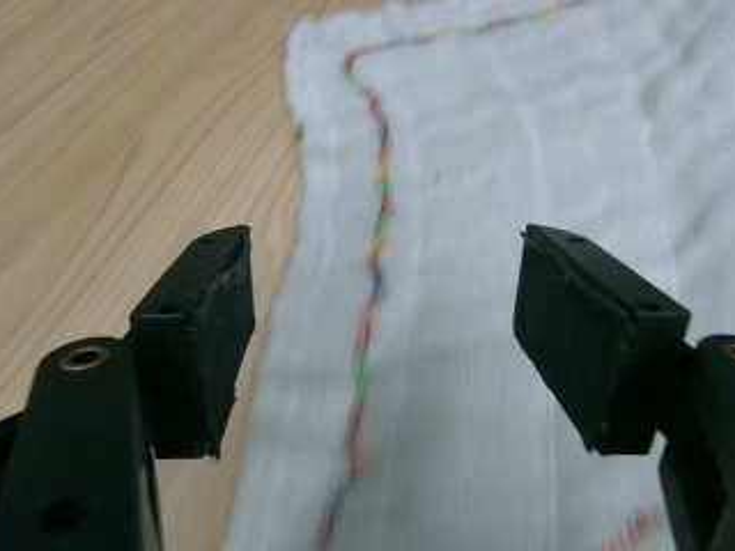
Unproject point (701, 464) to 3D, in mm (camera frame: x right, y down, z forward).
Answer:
(44, 25, 66)

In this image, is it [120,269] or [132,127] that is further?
[132,127]

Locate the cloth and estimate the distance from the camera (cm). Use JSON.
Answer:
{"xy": [559, 138], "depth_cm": 20.1}

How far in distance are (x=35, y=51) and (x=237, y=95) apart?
0.10 meters

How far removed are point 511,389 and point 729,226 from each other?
0.345 feet

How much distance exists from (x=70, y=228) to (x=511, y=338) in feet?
0.53

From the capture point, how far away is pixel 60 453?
54 millimetres

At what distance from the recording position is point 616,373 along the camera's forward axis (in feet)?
0.25

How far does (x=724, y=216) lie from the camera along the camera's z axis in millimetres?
184

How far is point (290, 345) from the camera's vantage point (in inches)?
6.29

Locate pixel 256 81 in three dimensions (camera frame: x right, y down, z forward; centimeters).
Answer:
(-4.9, -8.5, 21.6)

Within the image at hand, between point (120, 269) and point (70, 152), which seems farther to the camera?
point (70, 152)

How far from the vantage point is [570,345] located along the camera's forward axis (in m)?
0.09

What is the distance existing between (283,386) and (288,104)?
0.12 metres

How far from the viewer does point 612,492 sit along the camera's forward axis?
14.0cm

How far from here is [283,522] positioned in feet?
0.45

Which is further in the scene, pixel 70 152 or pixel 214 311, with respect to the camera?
pixel 70 152

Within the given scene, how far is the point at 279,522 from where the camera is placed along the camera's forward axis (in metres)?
0.14
